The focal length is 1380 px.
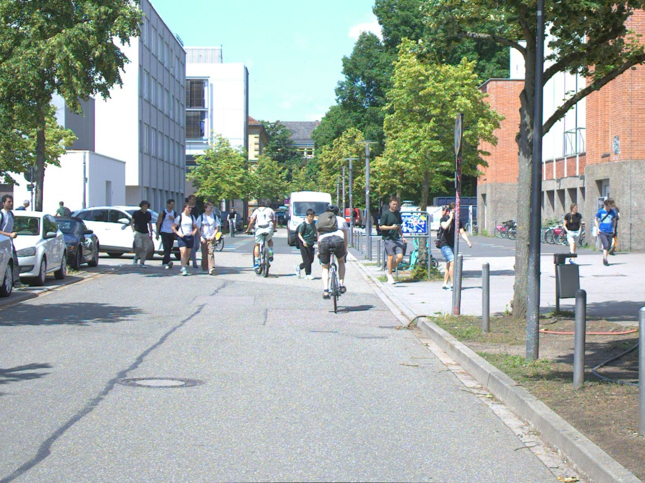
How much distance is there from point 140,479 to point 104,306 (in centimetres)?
1462

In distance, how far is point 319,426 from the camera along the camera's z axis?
32.8ft

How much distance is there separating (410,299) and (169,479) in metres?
17.4

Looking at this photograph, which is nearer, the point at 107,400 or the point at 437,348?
the point at 107,400

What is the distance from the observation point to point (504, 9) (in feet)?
57.5

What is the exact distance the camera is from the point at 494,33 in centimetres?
1846

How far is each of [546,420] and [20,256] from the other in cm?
1526

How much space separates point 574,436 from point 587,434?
7.8 inches

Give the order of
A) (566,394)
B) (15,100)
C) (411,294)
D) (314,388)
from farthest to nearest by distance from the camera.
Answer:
1. (15,100)
2. (411,294)
3. (314,388)
4. (566,394)

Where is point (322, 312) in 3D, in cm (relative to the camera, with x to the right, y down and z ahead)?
(0, 112, 2171)

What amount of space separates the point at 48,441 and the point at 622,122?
1694 inches

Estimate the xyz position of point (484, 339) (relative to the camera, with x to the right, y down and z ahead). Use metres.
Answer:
(1.83, 1.10, 15.62)

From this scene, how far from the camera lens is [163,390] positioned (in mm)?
12040

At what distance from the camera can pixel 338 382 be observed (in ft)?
41.4

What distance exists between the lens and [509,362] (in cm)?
1310

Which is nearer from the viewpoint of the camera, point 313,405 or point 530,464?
point 530,464

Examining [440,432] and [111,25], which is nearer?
[440,432]

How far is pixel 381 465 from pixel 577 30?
13.3 meters

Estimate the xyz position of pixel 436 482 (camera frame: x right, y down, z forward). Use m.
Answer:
(0.65, 1.38, 7.94)

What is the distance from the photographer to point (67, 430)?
31.9 ft

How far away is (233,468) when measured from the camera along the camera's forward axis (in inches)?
327

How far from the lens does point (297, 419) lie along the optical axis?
10289 mm

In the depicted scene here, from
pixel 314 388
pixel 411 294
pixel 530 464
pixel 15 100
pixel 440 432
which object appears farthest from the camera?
pixel 15 100
